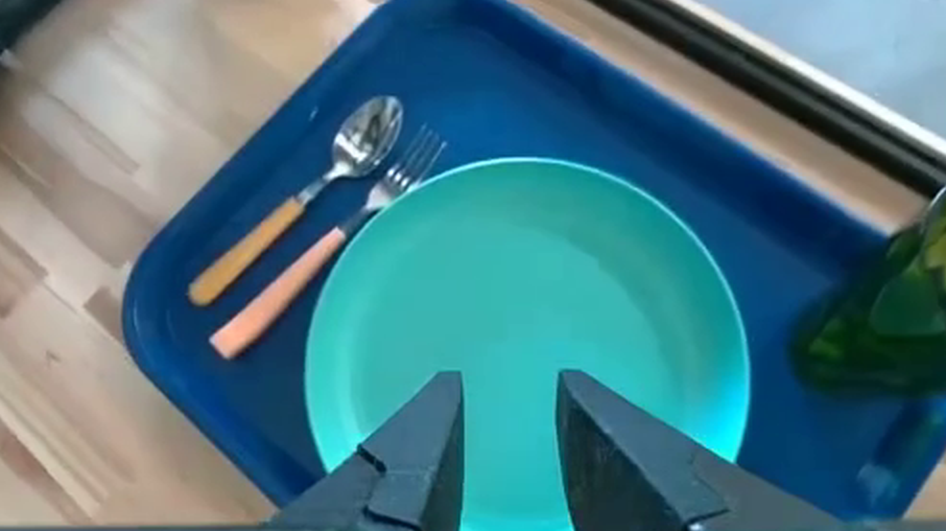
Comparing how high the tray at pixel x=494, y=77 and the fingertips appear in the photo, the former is higher.
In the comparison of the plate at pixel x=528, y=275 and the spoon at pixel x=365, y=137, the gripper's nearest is the plate.
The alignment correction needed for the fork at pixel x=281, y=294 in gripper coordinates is 5.0 inches left and 3.6 inches down.
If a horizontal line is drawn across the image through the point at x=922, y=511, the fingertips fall above it.
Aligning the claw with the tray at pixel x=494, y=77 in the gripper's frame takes 0.6 inches right and 1.6 inches up.
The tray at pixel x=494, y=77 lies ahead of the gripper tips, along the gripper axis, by 14.9 inches.
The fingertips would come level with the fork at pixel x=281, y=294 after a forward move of 11.3 inches.
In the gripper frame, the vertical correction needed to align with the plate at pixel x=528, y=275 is 3.0 inches down.
